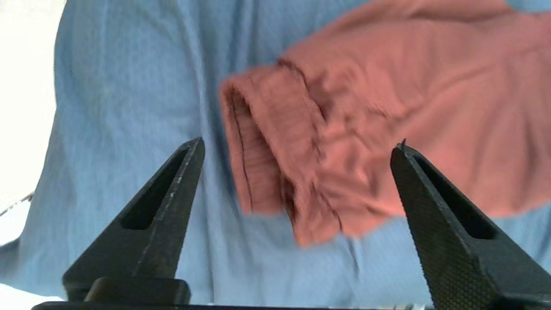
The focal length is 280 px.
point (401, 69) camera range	10.1 inches
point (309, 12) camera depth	9.9 inches
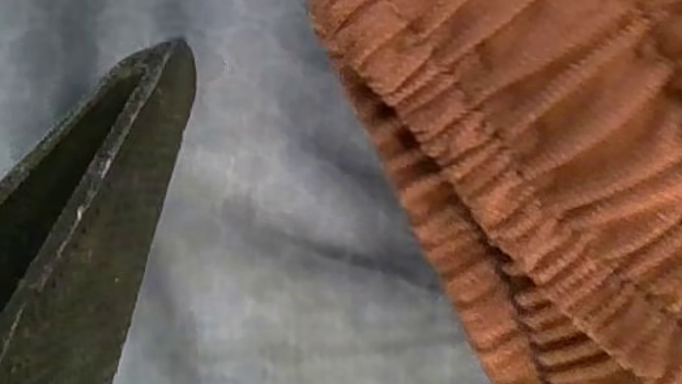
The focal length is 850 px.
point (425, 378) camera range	7.2 inches
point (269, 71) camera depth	5.7 inches
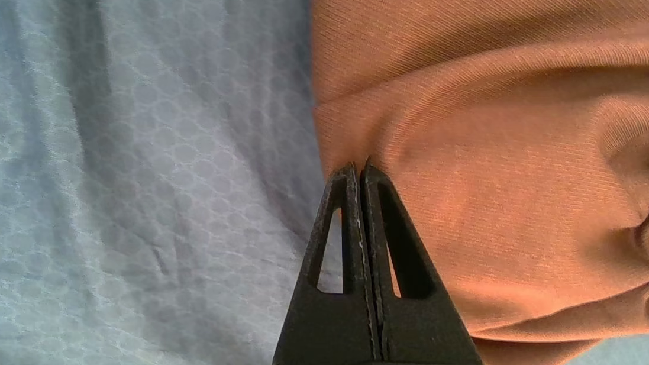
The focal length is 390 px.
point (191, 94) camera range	5.3 inches
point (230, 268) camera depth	6.1 inches
